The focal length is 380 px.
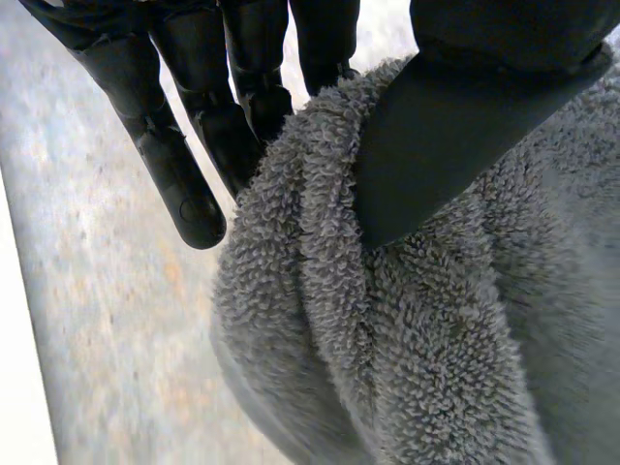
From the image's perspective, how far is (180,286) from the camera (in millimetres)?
569

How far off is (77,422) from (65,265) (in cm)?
22.8

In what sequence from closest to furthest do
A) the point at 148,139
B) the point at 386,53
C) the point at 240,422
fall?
the point at 148,139 → the point at 240,422 → the point at 386,53

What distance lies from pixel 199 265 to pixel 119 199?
0.567 ft

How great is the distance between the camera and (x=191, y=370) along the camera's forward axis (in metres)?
0.54

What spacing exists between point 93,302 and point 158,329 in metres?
0.11

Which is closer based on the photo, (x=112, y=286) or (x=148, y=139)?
(x=148, y=139)

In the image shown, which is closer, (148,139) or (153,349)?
(148,139)

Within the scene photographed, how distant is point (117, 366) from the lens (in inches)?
21.39

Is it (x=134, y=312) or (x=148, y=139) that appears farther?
(x=134, y=312)

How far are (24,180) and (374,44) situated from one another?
65.7 cm

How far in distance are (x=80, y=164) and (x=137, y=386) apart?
14.35 inches

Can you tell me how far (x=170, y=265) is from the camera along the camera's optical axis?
57.6 cm

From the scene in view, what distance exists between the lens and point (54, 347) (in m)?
0.55

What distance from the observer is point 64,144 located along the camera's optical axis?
2.056ft

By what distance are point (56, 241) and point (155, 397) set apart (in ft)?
0.95

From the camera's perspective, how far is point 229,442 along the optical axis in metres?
0.51

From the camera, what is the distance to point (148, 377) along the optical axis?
539 millimetres

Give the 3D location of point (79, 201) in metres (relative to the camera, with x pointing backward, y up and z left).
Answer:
(-0.603, 0.054, 0.369)

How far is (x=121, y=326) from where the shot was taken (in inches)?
21.91

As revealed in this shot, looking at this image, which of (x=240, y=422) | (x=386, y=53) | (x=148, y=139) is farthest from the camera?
(x=386, y=53)

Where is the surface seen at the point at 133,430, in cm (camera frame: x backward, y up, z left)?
(-52.1, -27.0, 24.6)

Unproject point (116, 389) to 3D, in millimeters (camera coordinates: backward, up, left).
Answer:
(-535, -219, 276)
